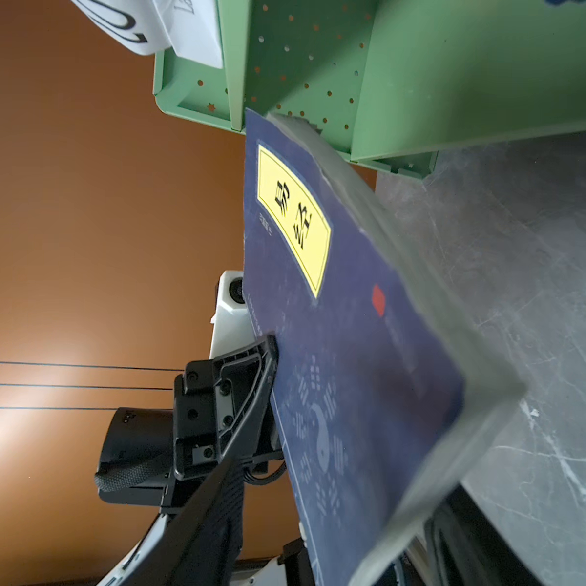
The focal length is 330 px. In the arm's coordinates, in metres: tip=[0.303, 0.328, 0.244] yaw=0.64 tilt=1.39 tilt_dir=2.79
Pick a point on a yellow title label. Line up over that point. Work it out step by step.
Yellow title label: at (293, 208)
Where the gripper would land: (360, 471)
Offset right in the image ≈ -0.002 m
Offset up in the image ≈ 0.088 m
Image right, in the arm's axes = (cos(yaw), sin(yaw)) = (cos(0.64), sin(0.64)) = (0.802, 0.597)
Image up, in the arm's axes = (-sin(yaw), cos(yaw)) = (-0.597, 0.802)
Move = offset right × image right + offset up × image up = -0.002 × (0.802, 0.597) + 0.088 × (-0.597, 0.802) = (-0.054, 0.069) m
Goal = tip + move = (0.303, 0.328) + (-0.054, 0.069) = (0.249, 0.397) m
Distance to move = √((-0.054)² + 0.069²) = 0.088 m
Already lined up (within 0.02 m)? 0.088 ≥ 0.02, so no
